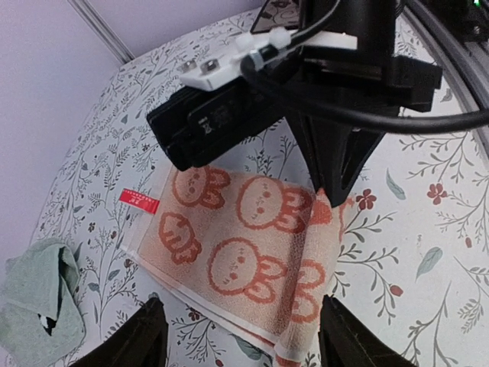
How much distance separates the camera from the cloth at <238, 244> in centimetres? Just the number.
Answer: 21.1
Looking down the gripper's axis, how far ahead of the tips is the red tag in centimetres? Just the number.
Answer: 17.3
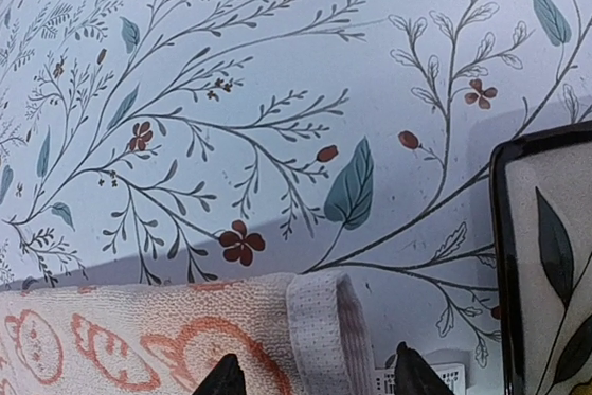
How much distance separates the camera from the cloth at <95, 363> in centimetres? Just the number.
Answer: 14.5
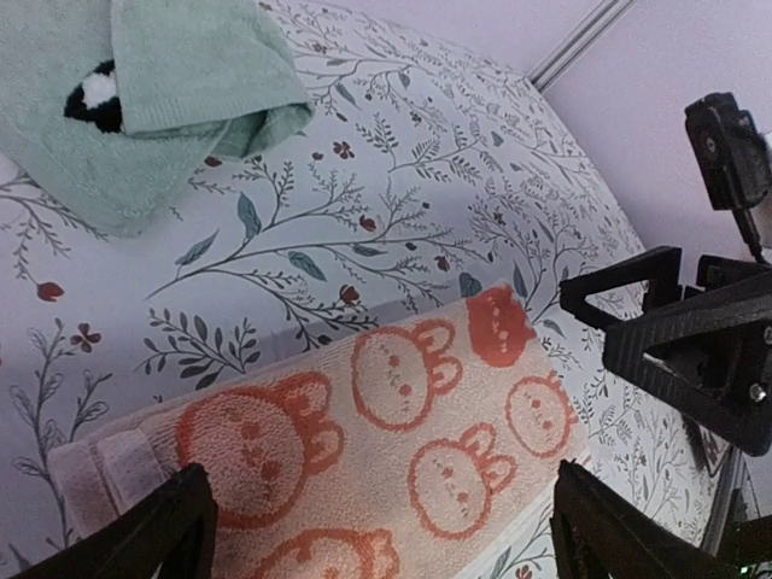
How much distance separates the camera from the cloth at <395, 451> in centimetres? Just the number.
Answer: 16.5
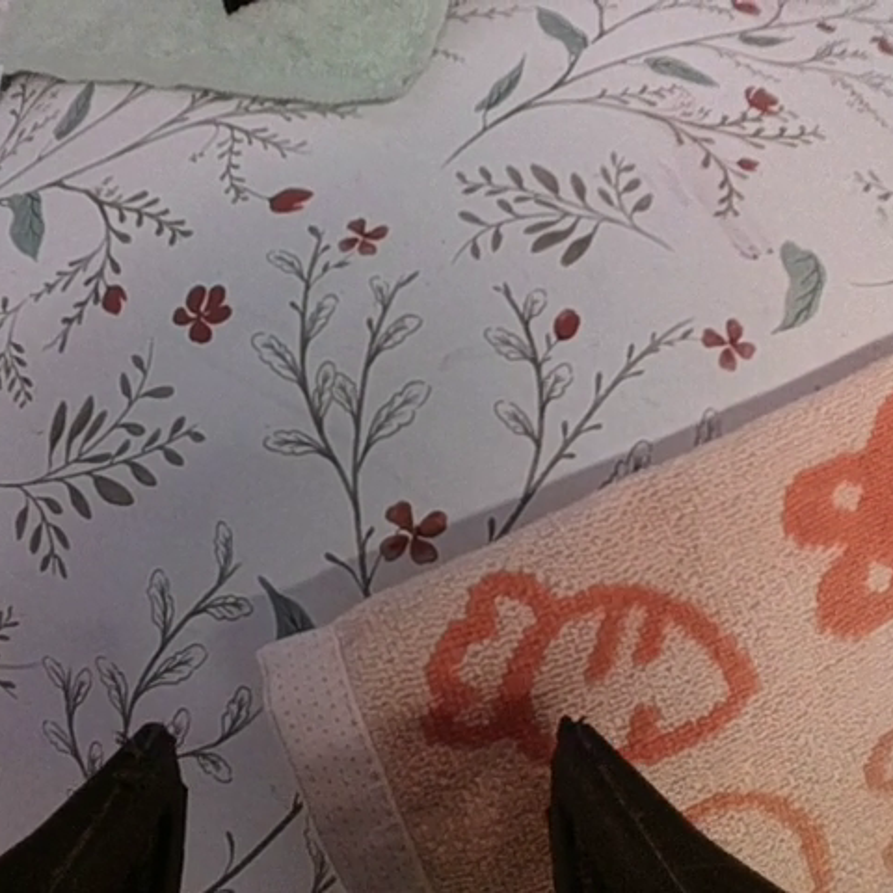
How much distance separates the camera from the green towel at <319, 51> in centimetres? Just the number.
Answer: 17.4
